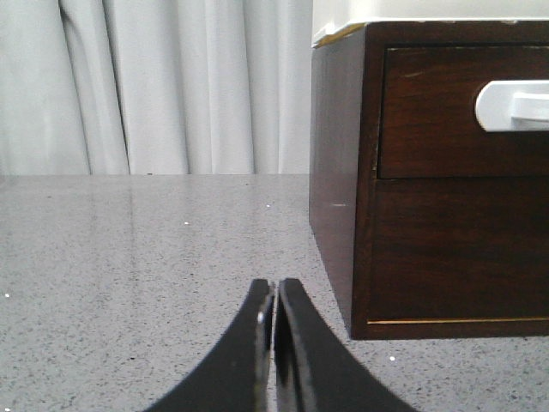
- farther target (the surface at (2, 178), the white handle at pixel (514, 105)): The surface at (2, 178)
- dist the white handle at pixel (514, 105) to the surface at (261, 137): 551 mm
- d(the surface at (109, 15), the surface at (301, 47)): 323 mm
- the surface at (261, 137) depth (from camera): 778 mm
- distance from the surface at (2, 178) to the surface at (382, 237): 746 mm
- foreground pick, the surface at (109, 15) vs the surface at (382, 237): The surface at (382, 237)
